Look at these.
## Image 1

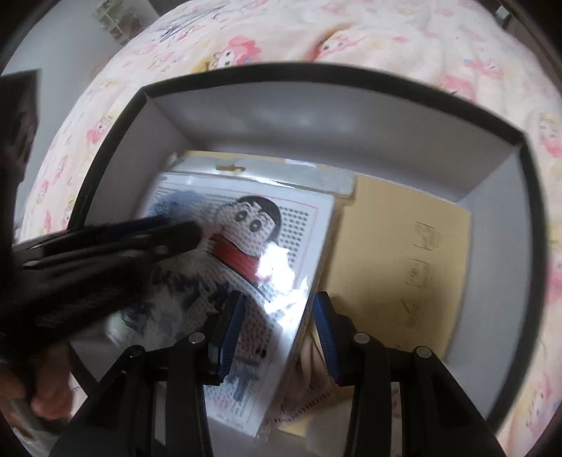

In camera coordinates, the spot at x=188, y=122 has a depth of 0.184 m.
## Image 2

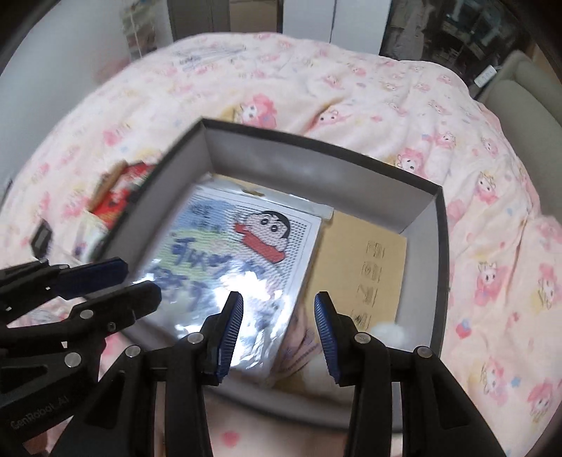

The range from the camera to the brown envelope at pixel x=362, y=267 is 0.235 m.
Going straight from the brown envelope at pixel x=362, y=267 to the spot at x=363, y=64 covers 0.862 m.
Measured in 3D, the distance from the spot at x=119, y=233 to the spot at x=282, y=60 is 0.777 m.
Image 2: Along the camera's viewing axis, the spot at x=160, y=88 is 0.486 m out.
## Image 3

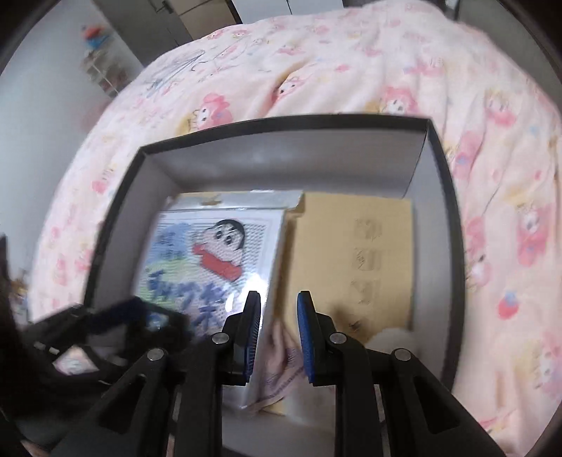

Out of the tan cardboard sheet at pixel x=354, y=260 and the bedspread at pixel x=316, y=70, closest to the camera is the tan cardboard sheet.
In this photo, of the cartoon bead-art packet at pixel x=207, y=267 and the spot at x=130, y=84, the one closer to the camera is the cartoon bead-art packet at pixel x=207, y=267.
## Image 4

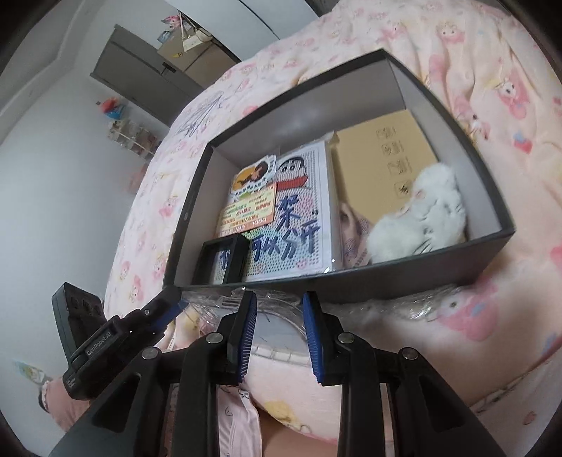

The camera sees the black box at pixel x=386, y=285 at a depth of 0.117 m.
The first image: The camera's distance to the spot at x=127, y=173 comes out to 0.168 m.
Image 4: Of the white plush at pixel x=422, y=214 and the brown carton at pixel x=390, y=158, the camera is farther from the brown carton.
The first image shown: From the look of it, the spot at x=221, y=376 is 0.064 m from the camera.
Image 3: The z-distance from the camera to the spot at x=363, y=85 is 0.240 m.
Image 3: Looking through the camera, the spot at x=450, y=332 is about 0.080 m away.
